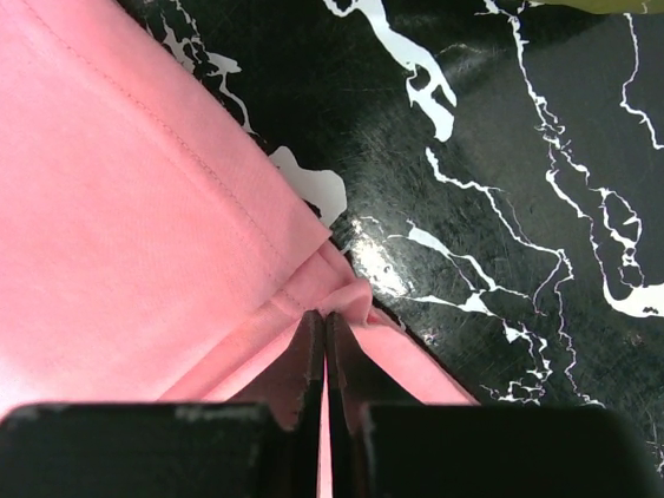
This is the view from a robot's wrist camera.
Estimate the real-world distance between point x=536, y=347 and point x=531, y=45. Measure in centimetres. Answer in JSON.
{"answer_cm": 10.7}

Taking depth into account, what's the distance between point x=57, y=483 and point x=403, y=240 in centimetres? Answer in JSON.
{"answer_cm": 13.8}

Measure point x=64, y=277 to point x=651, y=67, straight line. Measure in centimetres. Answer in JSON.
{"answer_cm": 20.1}

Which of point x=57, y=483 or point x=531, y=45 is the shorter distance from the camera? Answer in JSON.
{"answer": "point x=57, y=483"}

